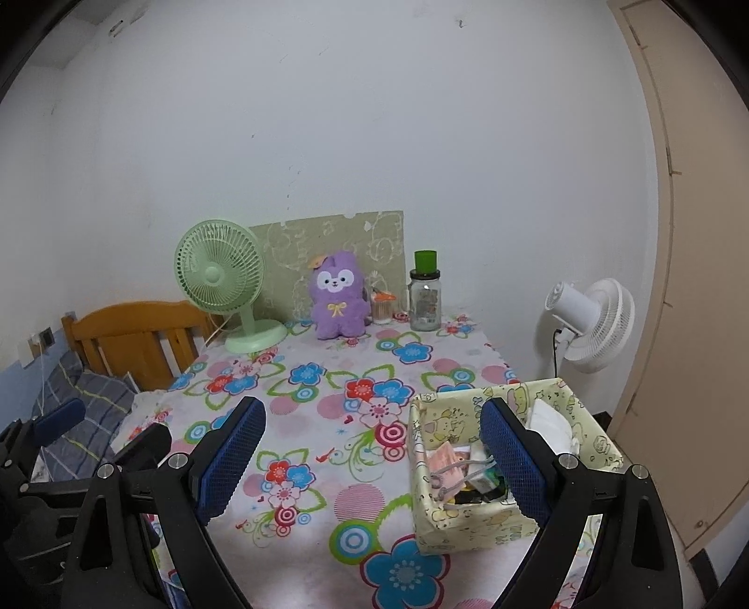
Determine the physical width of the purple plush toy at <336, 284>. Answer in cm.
I'd estimate 12.7 cm.

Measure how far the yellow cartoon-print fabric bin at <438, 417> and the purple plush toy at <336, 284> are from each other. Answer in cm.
Looks like 45.1 cm.

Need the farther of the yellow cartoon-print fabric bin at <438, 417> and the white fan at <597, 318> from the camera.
The white fan is more distant.

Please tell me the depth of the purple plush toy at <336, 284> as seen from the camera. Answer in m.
The camera is 0.686 m from the purple plush toy at <336, 284>.

